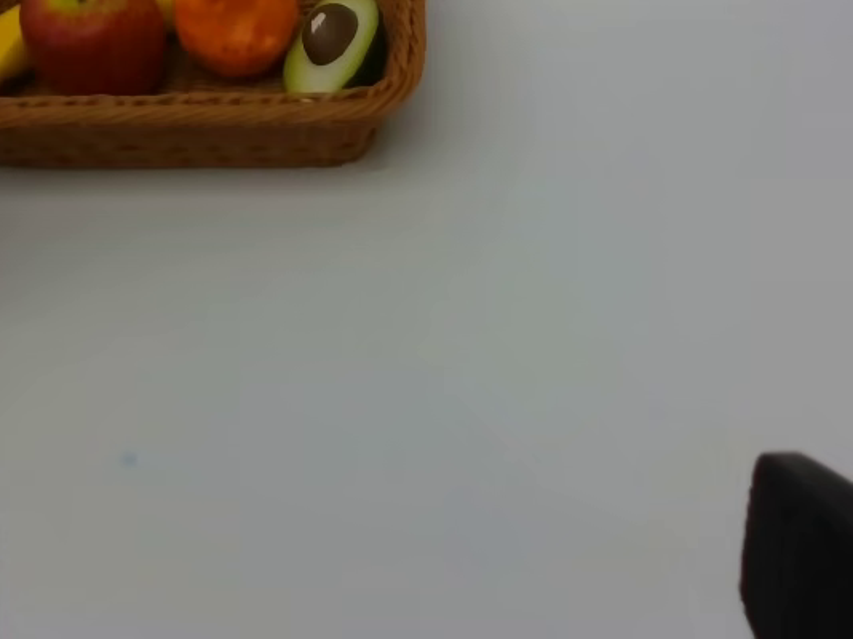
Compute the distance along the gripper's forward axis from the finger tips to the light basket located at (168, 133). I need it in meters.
Approximately 0.404 m.
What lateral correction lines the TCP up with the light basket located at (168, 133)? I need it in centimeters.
Estimate: 9.5 cm left.
